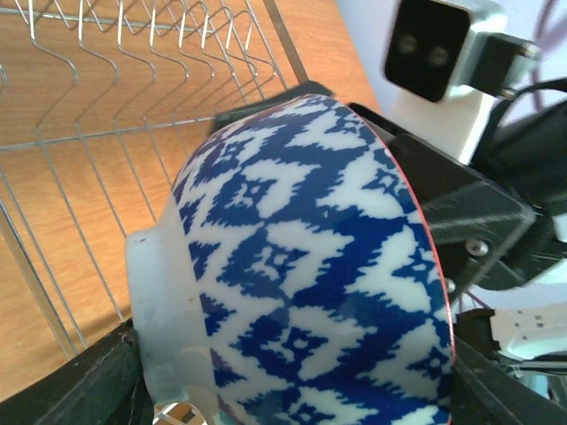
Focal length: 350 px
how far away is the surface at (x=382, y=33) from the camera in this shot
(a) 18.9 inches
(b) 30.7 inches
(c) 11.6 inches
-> (b) 30.7 inches
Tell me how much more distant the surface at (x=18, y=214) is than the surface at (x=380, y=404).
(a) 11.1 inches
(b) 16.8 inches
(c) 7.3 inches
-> (c) 7.3 inches
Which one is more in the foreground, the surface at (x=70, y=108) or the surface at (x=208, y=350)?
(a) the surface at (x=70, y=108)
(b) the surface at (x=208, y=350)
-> (b) the surface at (x=208, y=350)
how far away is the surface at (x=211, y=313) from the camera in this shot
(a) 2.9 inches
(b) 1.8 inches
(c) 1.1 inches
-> (a) 2.9 inches
